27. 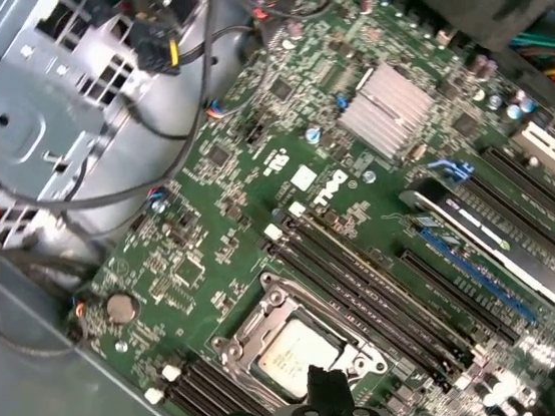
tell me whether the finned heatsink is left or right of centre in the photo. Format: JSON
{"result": "right"}
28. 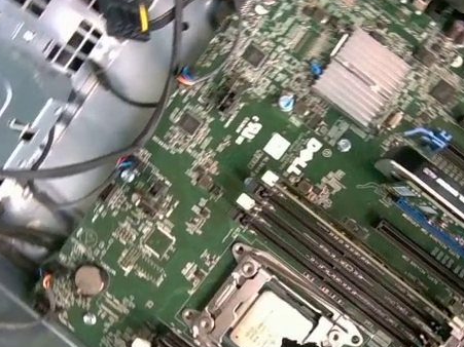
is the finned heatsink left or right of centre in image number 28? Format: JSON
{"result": "right"}
